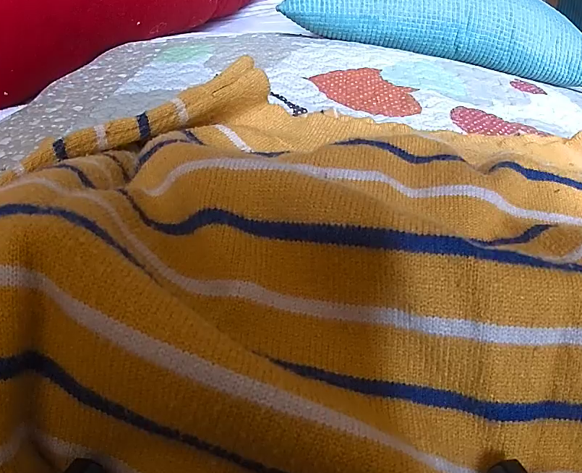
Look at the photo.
Q1. i need the depth for point (x=32, y=329)
Answer in centimetres. Reply in plain English.
A1. 9.2 cm from the camera.

Q2. i need the depth for point (x=458, y=390)
Answer in centimetres. Reply in plain English.
A2. 9.8 cm from the camera.

Q3. i need the depth for point (x=367, y=186)
Answer in centimetres. Reply in plain English.
A3. 15.5 cm from the camera.

Q4. i need the depth for point (x=534, y=421)
Answer in centimetres. Reply in plain English.
A4. 9.2 cm from the camera.

Q5. i need the depth for point (x=91, y=349)
Answer in centimetres. Reply in plain English.
A5. 9.2 cm from the camera.

Q6. i need the depth for point (x=157, y=232)
Answer in centimetres. Reply in plain English.
A6. 13.2 cm from the camera.

Q7. How far into the scene is point (x=287, y=335), counting from the camera? Answer in centimetres. Reply in plain English.
A7. Point (x=287, y=335) sits about 11.0 cm away.

